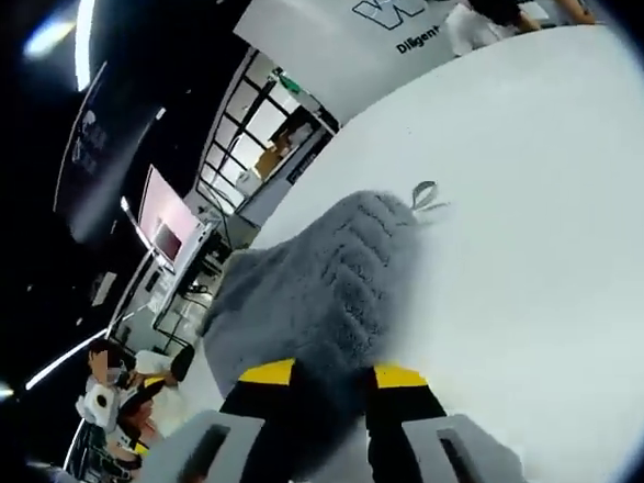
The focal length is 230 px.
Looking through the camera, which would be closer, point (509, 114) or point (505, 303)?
point (505, 303)

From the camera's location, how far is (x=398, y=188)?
21.0 cm

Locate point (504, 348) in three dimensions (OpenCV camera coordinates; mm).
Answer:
(70, 41, 62)

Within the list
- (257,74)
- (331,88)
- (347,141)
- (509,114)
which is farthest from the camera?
(257,74)

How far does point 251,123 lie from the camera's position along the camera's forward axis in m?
3.88

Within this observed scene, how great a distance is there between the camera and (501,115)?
15.2cm

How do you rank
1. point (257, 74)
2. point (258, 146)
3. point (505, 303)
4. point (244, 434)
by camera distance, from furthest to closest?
point (258, 146) → point (257, 74) → point (505, 303) → point (244, 434)

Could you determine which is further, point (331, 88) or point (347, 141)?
point (331, 88)

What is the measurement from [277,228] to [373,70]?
7.958ft

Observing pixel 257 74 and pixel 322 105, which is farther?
pixel 257 74

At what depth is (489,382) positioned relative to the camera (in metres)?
0.06

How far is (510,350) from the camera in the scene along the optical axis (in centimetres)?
5.9

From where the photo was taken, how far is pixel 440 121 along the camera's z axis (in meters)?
0.25

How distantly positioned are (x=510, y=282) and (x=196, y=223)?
0.66m

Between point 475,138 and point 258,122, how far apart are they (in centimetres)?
442.0

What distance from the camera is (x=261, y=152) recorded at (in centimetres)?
440.0

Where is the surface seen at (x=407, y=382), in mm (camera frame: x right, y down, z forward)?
(35, 58, 78)

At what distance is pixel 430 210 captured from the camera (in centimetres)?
15.5

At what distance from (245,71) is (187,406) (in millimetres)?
4205

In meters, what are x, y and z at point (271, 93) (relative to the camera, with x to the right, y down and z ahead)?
(-0.850, -2.432, 3.185)

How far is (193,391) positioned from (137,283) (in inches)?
249.24

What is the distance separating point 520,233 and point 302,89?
2626 millimetres

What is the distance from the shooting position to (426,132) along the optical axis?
255 millimetres
